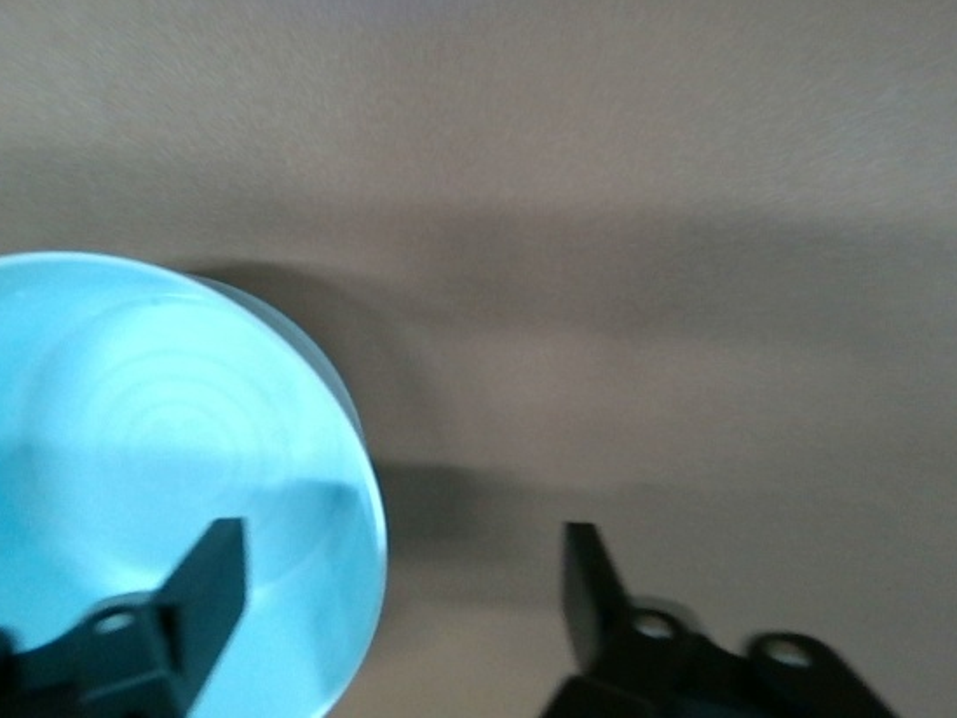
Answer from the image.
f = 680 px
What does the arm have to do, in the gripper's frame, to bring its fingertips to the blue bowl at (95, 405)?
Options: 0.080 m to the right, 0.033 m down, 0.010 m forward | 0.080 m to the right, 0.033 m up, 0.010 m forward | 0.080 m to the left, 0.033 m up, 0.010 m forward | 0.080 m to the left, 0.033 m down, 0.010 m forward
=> 0.080 m to the left, 0.033 m up, 0.010 m forward
